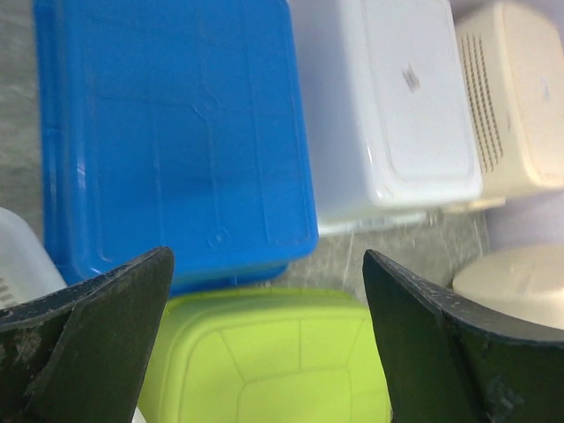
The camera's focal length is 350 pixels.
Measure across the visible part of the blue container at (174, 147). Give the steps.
Actual span ≈ 29.8 cm
Edge pixels: (44, 149), (305, 138)
Span in pixels = √((305 - 44)² + (149 - 138)²) = 261 px
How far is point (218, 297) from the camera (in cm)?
44.3
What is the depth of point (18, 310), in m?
0.075
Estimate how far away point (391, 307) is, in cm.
11.7
